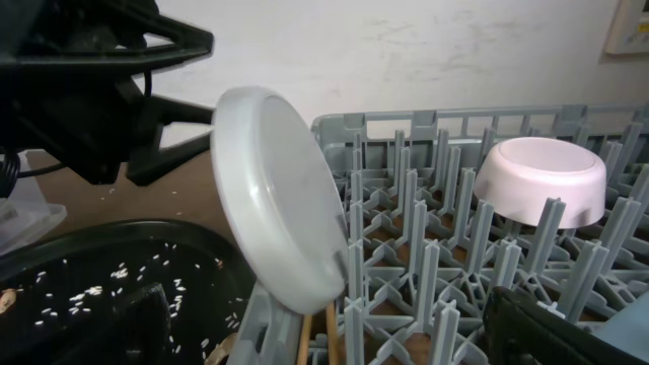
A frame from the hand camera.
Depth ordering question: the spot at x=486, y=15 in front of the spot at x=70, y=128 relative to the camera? no
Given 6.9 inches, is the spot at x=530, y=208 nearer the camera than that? no
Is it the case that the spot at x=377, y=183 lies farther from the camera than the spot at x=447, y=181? yes
